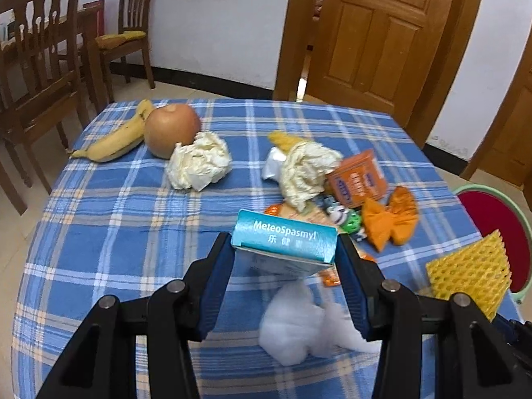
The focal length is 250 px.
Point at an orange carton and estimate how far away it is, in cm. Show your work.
Location: (357, 180)
Opposite edges: (333, 192), (380, 170)
Size in the image = √((380 - 333)² + (192 - 170)²) = 52 px
Real size ≈ 5.3 cm
Distance from the camera = focal length · real size / size in the image = 250 · 5.3 / 52 = 25.5 cm
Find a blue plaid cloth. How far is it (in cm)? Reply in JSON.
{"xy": [116, 231], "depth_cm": 19.6}
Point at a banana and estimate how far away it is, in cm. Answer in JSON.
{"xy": [127, 136], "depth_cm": 26.2}
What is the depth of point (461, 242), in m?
0.254
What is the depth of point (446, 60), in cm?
101.1
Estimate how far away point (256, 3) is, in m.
1.141
